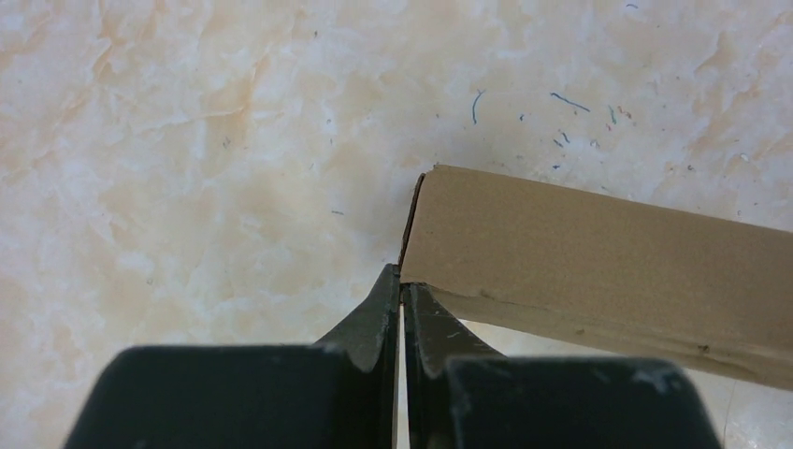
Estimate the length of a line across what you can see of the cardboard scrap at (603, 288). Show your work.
Physical size: about 5.3 cm
Edge pixels: (592, 346), (621, 200)
Size in pixels = sqrt((621 - 592)^2 + (346 - 200)^2) = 149 px
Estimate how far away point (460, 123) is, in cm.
24.0
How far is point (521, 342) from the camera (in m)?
0.238
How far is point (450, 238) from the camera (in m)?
0.138
